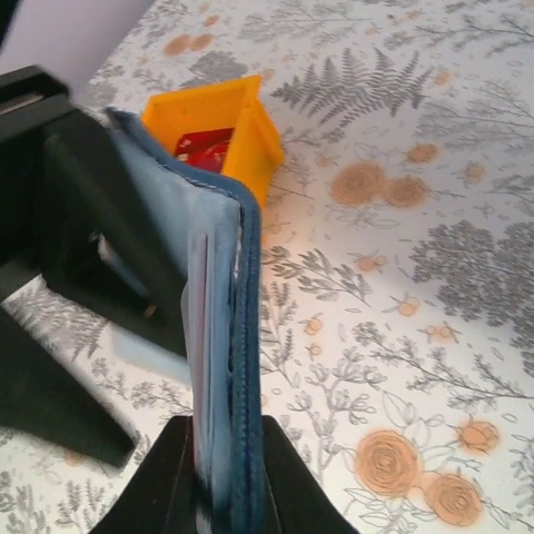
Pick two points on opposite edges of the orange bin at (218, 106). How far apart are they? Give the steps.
Actual size ≈ 11.7 cm
Edge pixels: (176, 91), (283, 156)
Size in pixels = √((283 − 176)² + (156 − 91)²) = 125 px
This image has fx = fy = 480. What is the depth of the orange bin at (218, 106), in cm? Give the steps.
Distance = focal length × actual size / size in pixels = 480 × 11.7 / 125 = 44.9 cm
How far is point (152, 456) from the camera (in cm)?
7.4
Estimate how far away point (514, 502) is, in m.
0.260
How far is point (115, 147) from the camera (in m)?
0.144
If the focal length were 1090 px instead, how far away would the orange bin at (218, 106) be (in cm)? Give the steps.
Distance = focal length × actual size / size in pixels = 1090 × 11.7 / 125 = 102.0 cm
